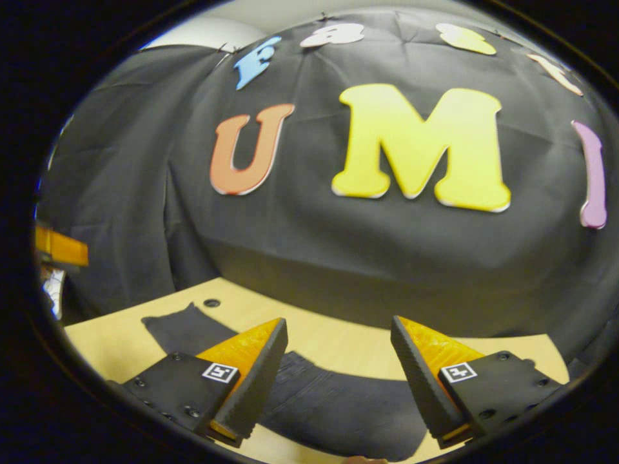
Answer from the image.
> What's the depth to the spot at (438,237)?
That's 0.31 m.
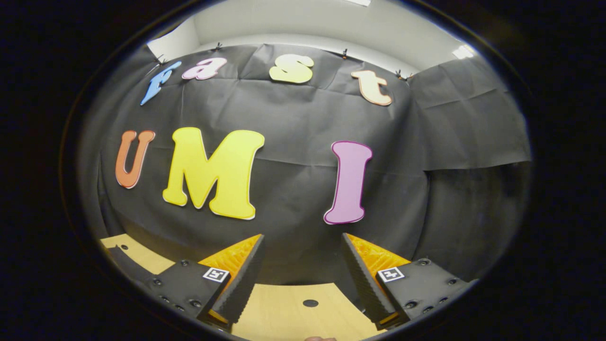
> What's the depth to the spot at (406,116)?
That's 0.52 m.
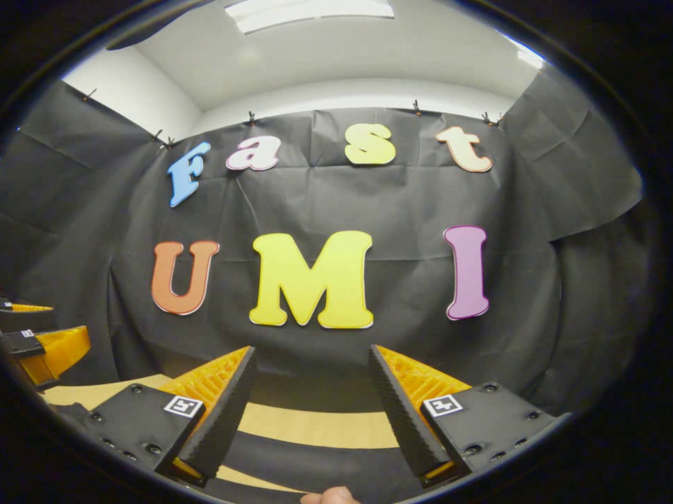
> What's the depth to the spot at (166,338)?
That's 0.51 m.
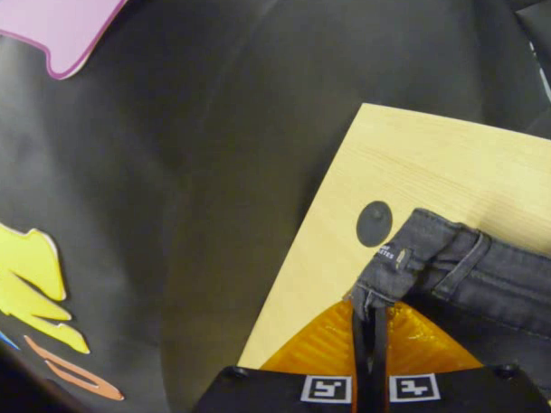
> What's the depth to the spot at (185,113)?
That's 0.29 m.
